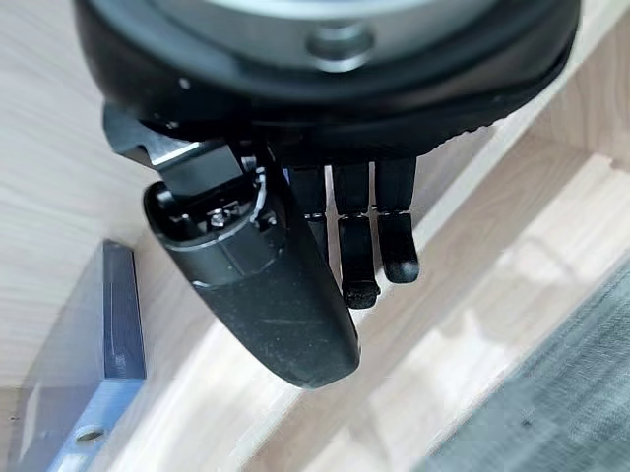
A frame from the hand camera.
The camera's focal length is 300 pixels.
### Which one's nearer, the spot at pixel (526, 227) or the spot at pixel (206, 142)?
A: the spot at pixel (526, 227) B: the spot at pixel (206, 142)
B

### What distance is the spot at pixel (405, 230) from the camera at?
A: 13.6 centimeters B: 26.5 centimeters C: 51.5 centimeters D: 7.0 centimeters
A

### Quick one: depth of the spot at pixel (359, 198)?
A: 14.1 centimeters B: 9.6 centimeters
A

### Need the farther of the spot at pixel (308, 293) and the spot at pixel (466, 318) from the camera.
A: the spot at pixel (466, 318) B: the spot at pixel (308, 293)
A

